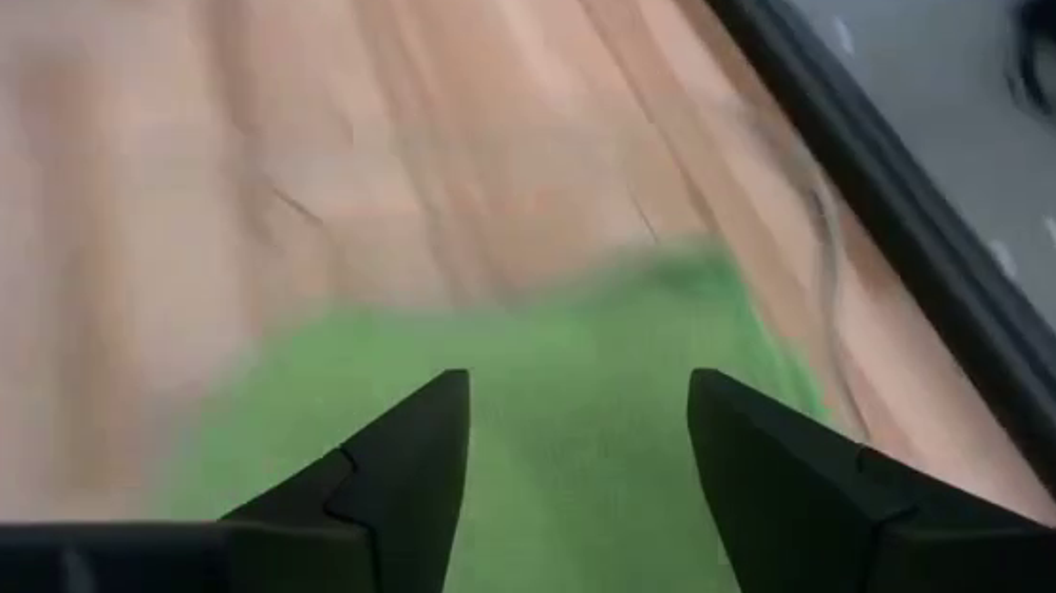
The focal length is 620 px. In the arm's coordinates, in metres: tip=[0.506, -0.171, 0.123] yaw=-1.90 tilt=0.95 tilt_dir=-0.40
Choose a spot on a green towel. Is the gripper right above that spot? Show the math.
Green towel: pixel (587, 546)
Going straight down, the gripper lands at: (530, 531)
Offset right in the picture ≈ 0.019 m
Offset up in the picture ≈ -0.004 m
Picture right, in the arm's axes = (cos(yaw), sin(yaw)) = (cos(-1.90), sin(-1.90)) = (-0.323, -0.946)
Picture up, in the arm's axes = (-sin(yaw), cos(yaw)) = (0.946, -0.323)
Move = offset right × picture right + offset up × picture up = 0.019 × (-0.323, -0.946) + (-0.004) × (0.946, -0.323) = (-0.010, -0.017) m
New position = tip + move = (0.506, -0.171) + (-0.010, -0.017) = (0.496, -0.188) m
Distance to move = √((-0.010)² + (-0.017)²) = 0.01972 m
Lined up (within 0.02 m)? 0.01972 < 0.02, so yes
